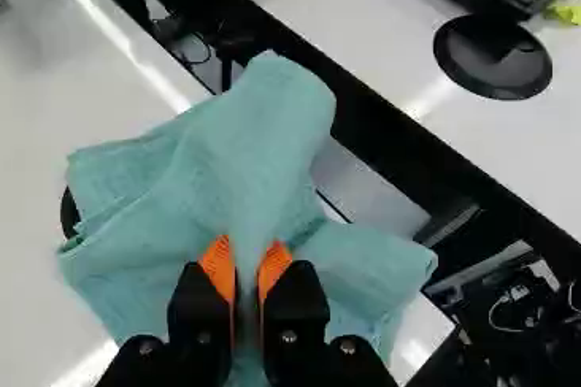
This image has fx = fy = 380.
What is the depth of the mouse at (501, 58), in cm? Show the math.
Physical span ≈ 9.0 cm
Edge pixels: (433, 49), (551, 66)
Span in the image = sqrt((551 - 433)^2 + (66 - 49)^2) = 119 px
Distance from the camera = focal length * physical span / span in the image = 380 * 9.0 / 119 = 28.7 cm
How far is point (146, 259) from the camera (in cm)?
20.3
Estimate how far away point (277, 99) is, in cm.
18.3
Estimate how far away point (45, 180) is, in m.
0.254
